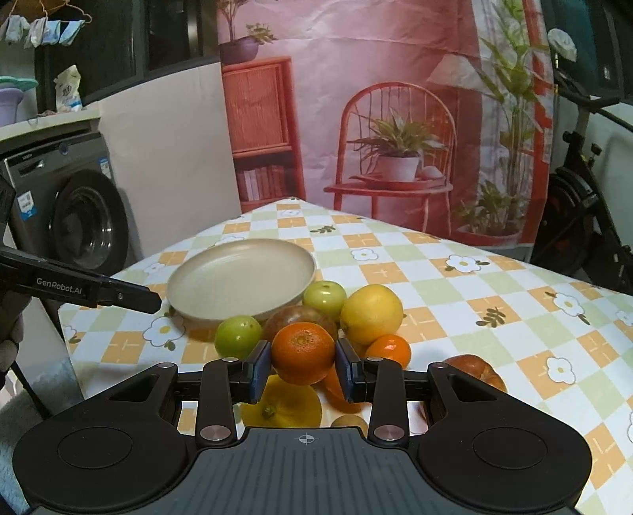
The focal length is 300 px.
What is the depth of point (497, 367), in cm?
23.1
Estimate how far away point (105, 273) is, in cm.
100.2
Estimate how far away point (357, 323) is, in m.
0.257
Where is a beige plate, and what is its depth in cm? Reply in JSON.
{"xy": [256, 277], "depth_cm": 39.8}
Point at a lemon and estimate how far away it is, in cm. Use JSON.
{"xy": [372, 313], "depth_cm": 25.7}
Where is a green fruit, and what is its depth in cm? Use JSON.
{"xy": [238, 335], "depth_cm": 25.2}
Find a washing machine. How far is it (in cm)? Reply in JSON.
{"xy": [69, 215], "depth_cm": 91.7}
